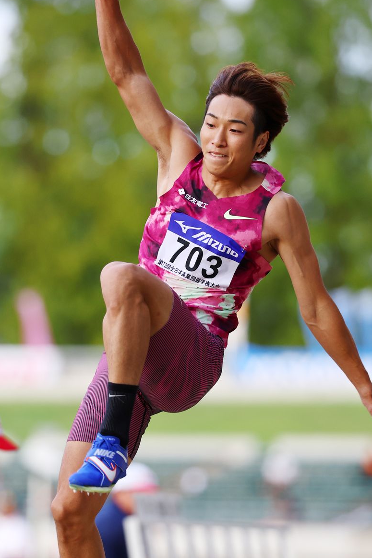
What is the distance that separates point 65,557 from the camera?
820 centimetres

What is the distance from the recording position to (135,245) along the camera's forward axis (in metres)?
73.0

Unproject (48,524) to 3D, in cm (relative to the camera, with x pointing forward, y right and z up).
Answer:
(3674, -208, -370)

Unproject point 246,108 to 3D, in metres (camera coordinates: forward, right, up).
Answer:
(8.46, 0.21, 0.59)

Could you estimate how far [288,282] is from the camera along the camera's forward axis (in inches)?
2867

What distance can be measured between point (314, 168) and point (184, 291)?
64614 mm

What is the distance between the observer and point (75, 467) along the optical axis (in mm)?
8030

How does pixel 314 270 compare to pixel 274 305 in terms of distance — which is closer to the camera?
pixel 314 270

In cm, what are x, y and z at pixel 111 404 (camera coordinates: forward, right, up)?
(772, -24, -40)

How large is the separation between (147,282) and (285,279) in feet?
222

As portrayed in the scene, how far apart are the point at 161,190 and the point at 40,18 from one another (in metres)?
66.3

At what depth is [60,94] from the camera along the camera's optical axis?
74.0m

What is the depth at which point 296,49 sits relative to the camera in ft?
242

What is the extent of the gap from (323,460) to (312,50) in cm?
2497

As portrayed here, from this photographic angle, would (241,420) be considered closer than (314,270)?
No

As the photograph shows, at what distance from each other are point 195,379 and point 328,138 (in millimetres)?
67625

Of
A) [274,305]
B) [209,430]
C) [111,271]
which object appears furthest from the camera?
[274,305]

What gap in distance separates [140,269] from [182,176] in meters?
1.08

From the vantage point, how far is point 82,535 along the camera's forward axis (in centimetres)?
807

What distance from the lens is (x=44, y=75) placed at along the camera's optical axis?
75914 millimetres

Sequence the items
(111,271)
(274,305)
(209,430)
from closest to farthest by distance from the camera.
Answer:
(111,271), (209,430), (274,305)

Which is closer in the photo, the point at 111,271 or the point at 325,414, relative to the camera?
the point at 111,271

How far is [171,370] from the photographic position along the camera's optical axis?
8.03m
